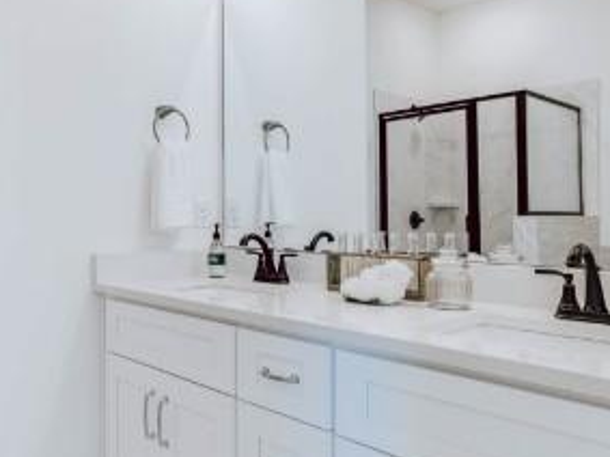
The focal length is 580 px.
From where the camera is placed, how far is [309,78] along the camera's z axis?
6.82 feet

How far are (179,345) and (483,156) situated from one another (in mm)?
982

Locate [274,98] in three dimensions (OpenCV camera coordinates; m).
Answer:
(-0.12, -0.49, 2.18)

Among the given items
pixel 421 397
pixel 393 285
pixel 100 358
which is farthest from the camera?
pixel 100 358

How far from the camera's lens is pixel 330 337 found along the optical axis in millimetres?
1202

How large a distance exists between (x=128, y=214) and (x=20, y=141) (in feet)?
1.47

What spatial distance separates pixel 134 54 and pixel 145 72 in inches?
2.8

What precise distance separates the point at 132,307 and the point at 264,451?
25.6 inches

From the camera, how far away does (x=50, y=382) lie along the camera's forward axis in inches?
68.6

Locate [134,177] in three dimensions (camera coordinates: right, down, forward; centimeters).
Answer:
(-61, -18, 199)

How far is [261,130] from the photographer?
7.24 feet

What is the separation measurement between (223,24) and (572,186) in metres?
1.47

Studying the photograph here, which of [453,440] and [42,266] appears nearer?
[453,440]

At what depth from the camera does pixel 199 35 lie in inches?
88.6

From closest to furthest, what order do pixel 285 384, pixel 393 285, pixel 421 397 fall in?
1. pixel 421 397
2. pixel 285 384
3. pixel 393 285

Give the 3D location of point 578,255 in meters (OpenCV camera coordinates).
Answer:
(0.61, 0.06, 1.41)

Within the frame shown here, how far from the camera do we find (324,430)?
1.21 m

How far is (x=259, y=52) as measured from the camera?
2.21m

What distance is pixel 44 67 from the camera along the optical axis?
1.74 metres

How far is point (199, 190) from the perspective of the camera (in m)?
2.24

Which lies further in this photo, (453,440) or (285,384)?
(285,384)

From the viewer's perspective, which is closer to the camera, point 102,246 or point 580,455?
point 580,455

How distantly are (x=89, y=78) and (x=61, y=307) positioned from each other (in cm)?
76
